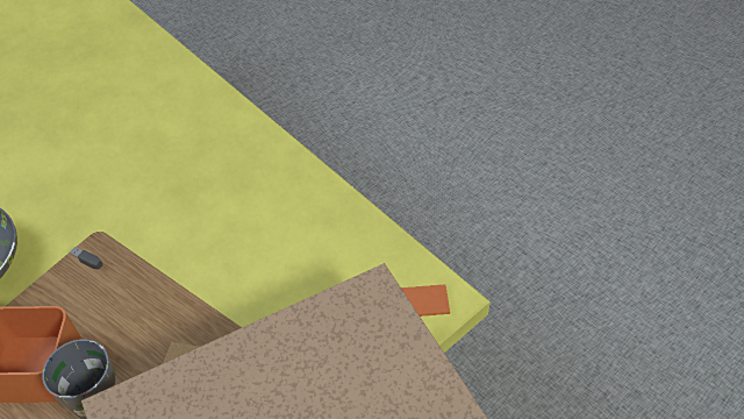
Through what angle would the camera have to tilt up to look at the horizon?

About 51°.

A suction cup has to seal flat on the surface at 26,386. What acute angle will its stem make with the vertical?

About 90°.

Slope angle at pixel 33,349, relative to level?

About 0°.

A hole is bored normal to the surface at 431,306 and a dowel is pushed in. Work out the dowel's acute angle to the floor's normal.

About 1°.

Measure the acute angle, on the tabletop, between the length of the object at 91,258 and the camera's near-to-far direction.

About 59°.

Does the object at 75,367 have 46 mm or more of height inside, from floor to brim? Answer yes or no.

Yes.

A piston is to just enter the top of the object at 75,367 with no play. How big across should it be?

About 49 mm.

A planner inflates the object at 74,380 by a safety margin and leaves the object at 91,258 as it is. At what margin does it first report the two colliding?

About 128 mm.

